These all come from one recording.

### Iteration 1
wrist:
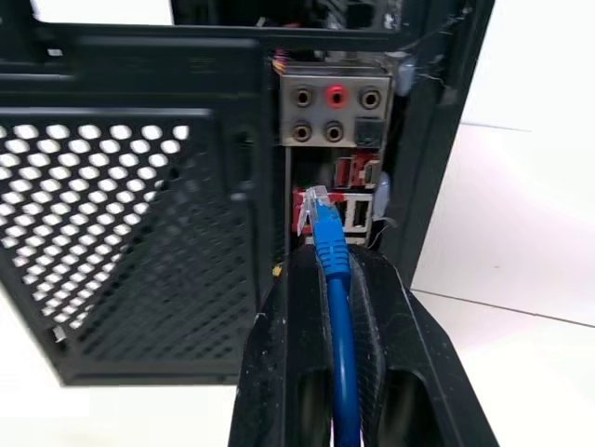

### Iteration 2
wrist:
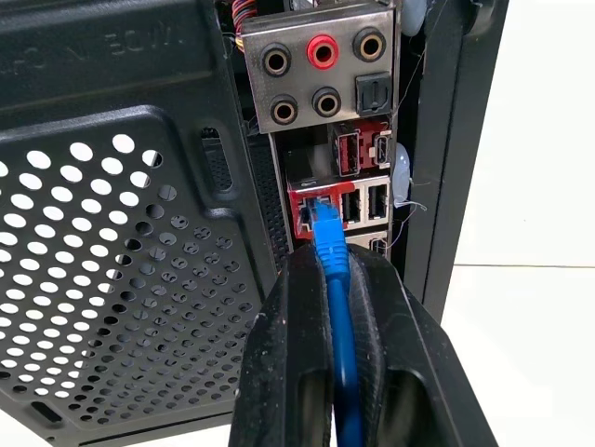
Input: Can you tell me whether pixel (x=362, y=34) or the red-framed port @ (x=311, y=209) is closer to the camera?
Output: pixel (x=362, y=34)
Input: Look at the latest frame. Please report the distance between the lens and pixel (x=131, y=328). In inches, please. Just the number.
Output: 5.2
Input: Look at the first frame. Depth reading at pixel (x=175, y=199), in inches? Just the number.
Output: 5.6
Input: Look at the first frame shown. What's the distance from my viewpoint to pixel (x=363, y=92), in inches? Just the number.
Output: 5.0
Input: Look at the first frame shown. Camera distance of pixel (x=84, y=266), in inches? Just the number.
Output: 6.2
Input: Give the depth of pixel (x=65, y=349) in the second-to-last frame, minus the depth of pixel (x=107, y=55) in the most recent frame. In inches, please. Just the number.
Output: 4.1
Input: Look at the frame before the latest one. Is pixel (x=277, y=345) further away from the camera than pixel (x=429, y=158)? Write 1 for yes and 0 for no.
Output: 0
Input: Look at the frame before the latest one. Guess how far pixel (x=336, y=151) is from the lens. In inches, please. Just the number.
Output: 5.6
